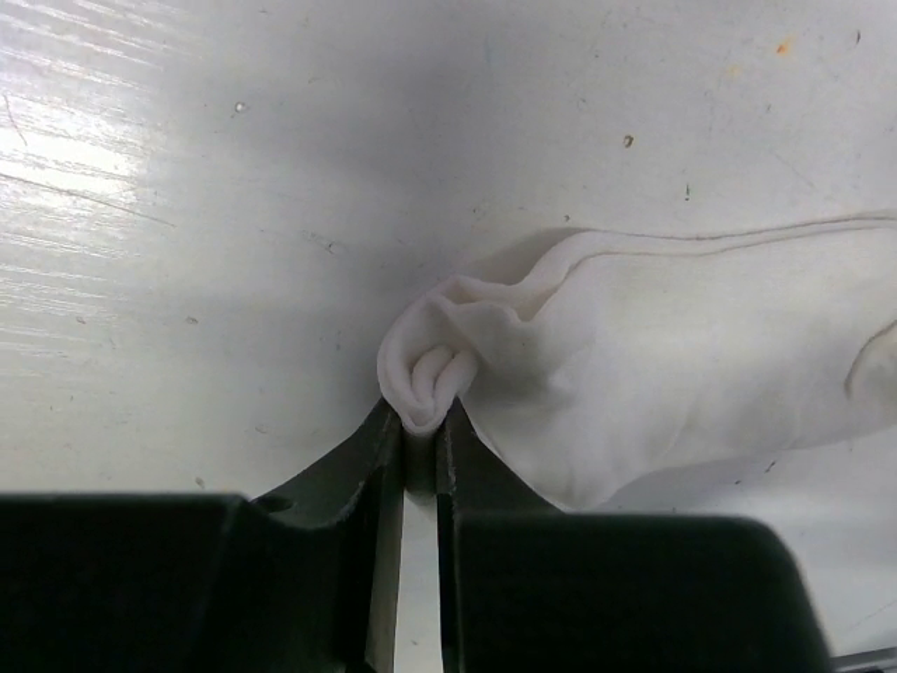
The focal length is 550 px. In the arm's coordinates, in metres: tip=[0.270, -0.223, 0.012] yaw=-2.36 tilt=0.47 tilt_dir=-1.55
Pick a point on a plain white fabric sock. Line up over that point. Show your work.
Plain white fabric sock: pixel (639, 356)
Going straight down, the gripper lands at: (417, 391)
Gap right in the image: about 0.072 m
Gap up in the image: about -0.001 m
Image right, in the arm's axes = (cos(yaw), sin(yaw)) = (cos(-2.36), sin(-2.36)) = (-0.710, -0.704)
Image up, in the arm's axes = (-sin(yaw), cos(yaw)) = (0.704, -0.710)
Move = gap right * image right + gap up * image up = 0.072 * (-0.710, -0.704) + (-0.001) * (0.704, -0.710) = (-0.052, -0.050) m
Goal = tip + move = (0.270, -0.223) + (-0.052, -0.050) = (0.218, -0.273) m
Distance to move = sqrt((-0.052)^2 + (-0.050)^2) = 0.072 m
Lined up already (within 0.02 m)? 0.072 >= 0.02, so no
